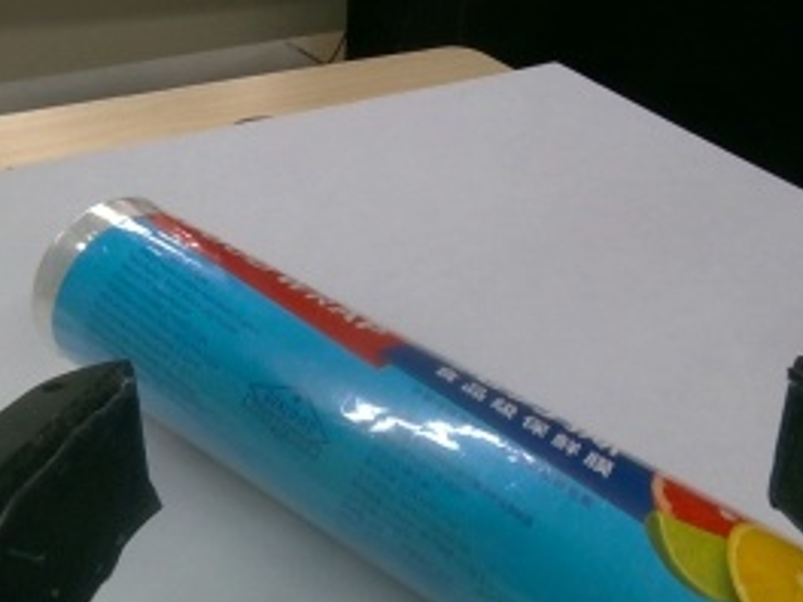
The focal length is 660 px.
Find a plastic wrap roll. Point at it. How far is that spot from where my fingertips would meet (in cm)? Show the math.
Where the fingertips would meet: at (452, 378), depth ≈ 11.2 cm
Plastic wrap roll: at (640, 591), depth ≈ 13.8 cm
Ahead = object depth - fingertip depth = 13.8 - 11.2 = 2.6 cm
Right of the fingertips ≈ 4.2 cm
Down from the fingertips ≈ 4.6 cm
Straight-line distance = √(ahead² + right² + down²) = √(2.6² + 4.2² + 4.6²) = 6.7 cm
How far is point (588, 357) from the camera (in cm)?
27.8
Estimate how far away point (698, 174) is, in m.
0.426
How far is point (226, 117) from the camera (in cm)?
42.7
